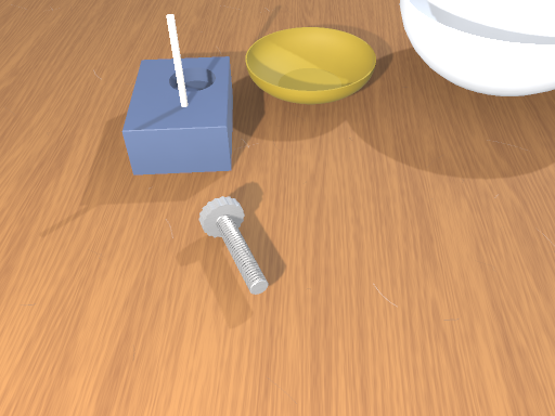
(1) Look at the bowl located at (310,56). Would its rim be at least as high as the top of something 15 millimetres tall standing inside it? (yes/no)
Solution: yes
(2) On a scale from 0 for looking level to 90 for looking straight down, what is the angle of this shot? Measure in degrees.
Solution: 44
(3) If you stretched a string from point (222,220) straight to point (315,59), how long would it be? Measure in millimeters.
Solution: 198
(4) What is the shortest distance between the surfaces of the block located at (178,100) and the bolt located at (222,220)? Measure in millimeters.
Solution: 47
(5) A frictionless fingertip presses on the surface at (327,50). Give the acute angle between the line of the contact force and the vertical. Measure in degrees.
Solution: 40
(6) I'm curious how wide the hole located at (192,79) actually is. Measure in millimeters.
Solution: 31
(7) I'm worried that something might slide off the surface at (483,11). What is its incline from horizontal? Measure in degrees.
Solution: 49
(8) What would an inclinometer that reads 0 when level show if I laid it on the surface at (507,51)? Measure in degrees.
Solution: 84
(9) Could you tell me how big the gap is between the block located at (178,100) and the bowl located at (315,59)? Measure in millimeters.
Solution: 12
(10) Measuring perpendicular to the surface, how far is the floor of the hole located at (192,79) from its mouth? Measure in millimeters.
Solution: 10
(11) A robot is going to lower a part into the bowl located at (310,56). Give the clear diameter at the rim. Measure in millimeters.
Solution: 93
